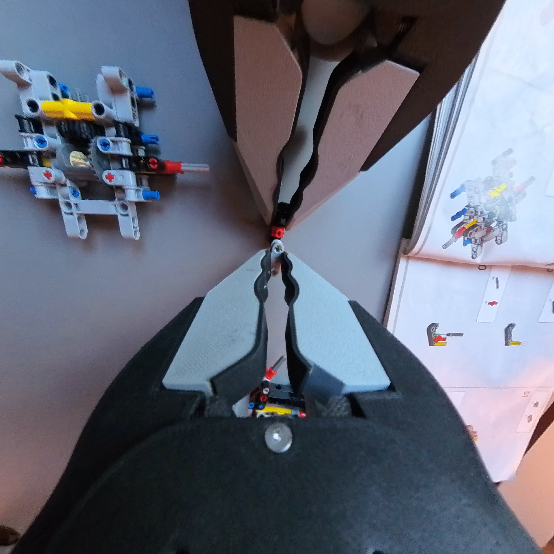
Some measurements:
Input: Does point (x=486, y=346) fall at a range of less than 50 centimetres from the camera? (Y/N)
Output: Y
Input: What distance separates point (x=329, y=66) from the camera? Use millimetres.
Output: around 143 millimetres
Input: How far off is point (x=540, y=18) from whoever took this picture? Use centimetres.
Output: around 13.8 centimetres
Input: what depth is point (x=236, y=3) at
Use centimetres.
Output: around 7.0 centimetres
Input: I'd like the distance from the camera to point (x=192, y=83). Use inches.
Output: around 5.5 inches
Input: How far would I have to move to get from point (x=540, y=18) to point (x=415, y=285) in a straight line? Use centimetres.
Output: around 17.4 centimetres
